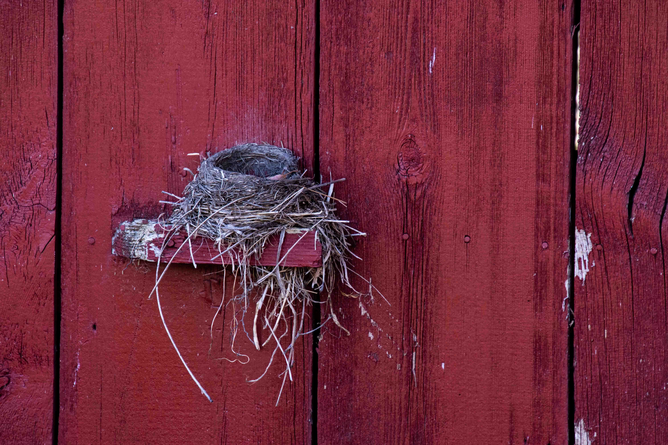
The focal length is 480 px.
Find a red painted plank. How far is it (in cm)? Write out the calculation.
Pixel: (206, 247)
Edge pixels: (111, 241), (322, 253)
Size in pixels = √((322 − 111)² + (253 − 241)²) = 211 px
True size ≈ 19.4 cm
Distance from the camera = focal length × true size / size in pixels = 480 × 19.4 / 211 = 44.1 cm
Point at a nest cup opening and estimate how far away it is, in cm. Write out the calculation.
Pixel: (255, 161)
Edge pixels: (205, 159), (296, 162)
Size in pixels = √((296 − 205)² + (162 − 159)²) = 91 px
True size ≈ 9.6 cm
Distance from the camera = focal length × true size / size in pixels = 480 × 9.6 / 91 = 50.6 cm
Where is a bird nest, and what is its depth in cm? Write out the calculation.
Pixel: (246, 227)
Edge pixels: (230, 149), (290, 379)
Size in pixels = √((290 − 230)² + (379 − 149)²) = 238 px
True size ≈ 22.3 cm
Distance from the camera = focal length × true size / size in pixels = 480 × 22.3 / 238 = 45.0 cm
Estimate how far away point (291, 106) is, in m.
0.500
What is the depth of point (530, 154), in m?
0.488
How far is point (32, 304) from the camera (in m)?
0.496
